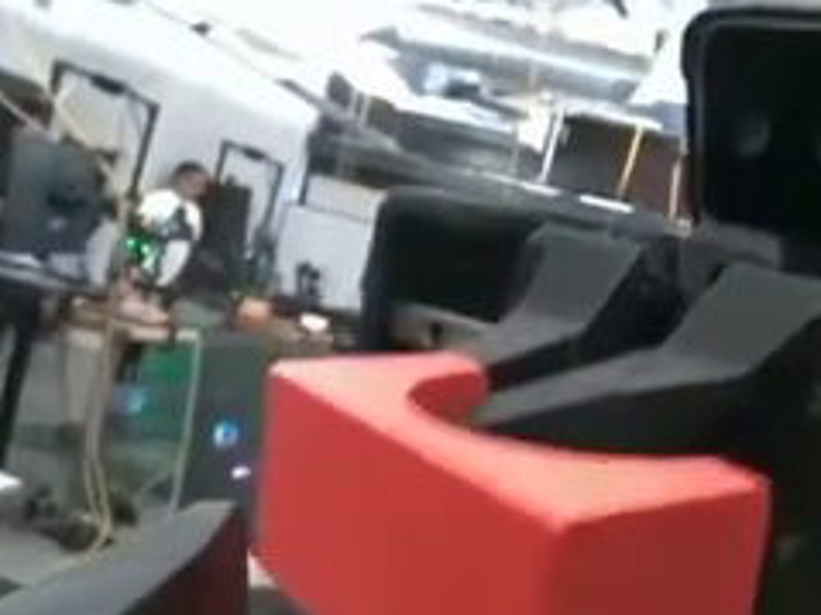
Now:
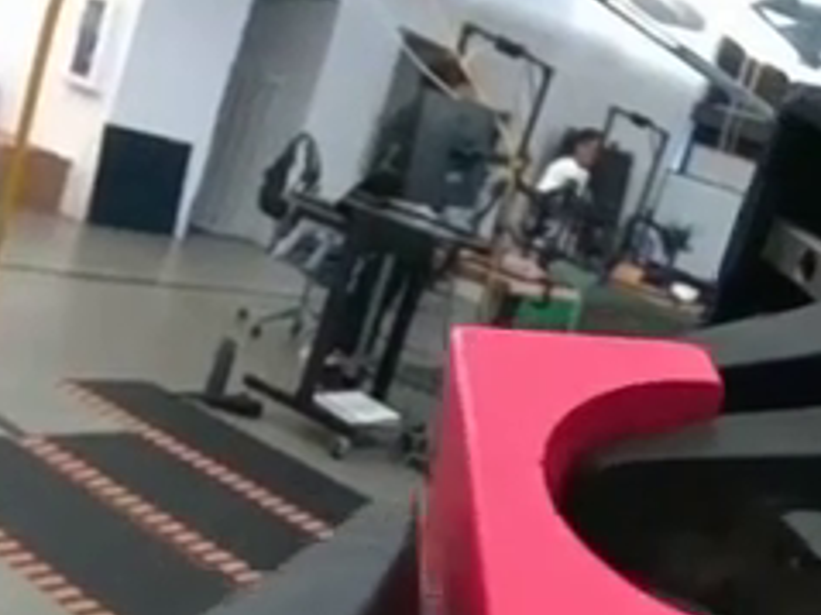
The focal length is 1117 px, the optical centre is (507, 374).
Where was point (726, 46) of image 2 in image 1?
[334, 80]
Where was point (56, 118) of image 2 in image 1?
out of view
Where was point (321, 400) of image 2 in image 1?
out of view
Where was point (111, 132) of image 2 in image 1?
out of view
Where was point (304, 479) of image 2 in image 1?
out of view
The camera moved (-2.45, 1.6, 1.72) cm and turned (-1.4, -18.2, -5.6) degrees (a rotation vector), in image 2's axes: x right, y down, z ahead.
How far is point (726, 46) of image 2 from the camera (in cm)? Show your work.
In image 1: (334, 80)
Lens distortion: small
Without the rotation = (334, 80) rotated by (1.4, 18.2, 5.6) degrees = (723, 51)
Shift in y = 51 - 46 = 5 px, too small to triangulate
Depth: about 502.4 cm
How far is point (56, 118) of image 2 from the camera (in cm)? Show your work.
In image 1: out of view, so can't triangulate
Depth: about 588.8 cm
